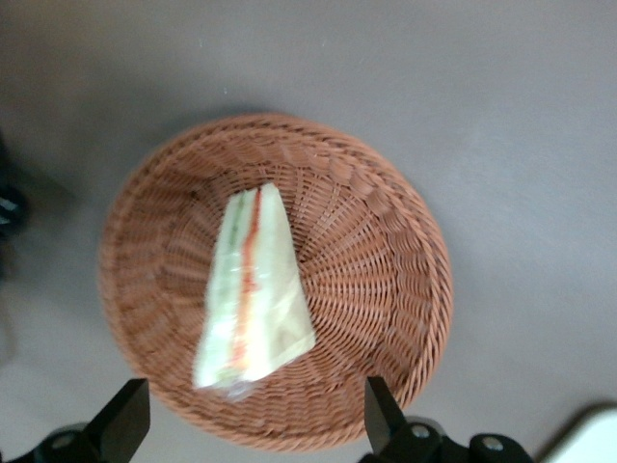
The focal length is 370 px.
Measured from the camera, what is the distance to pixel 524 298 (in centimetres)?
32.5

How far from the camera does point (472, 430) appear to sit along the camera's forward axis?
36.2 cm

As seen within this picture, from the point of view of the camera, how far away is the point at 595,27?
270 mm

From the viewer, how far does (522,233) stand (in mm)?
312

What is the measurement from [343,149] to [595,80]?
19.8 cm

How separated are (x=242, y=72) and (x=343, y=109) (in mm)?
89

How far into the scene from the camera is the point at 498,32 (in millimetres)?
278

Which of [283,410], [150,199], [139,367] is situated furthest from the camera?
[283,410]

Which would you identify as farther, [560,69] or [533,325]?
[533,325]

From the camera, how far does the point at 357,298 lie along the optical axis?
0.33m

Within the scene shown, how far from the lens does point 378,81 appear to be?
29.6 cm

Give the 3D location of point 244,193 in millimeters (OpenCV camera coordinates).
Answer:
(-55, -36, 310)

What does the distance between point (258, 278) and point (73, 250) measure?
0.680 ft

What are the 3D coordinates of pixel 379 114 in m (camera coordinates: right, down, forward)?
(0.055, -0.099, 0.302)

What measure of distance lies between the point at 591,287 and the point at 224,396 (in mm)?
340

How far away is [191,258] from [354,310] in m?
0.15

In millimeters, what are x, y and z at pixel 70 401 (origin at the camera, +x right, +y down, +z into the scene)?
(-269, 185, 416)

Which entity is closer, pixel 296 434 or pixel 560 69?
pixel 560 69

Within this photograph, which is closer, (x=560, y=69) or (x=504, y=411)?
(x=560, y=69)

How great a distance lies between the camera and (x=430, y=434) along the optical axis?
10.1 cm

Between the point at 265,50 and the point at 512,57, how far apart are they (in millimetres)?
191

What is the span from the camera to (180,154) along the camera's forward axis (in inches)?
10.51

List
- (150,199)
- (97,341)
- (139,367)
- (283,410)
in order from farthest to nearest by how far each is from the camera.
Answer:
(97,341)
(283,410)
(139,367)
(150,199)
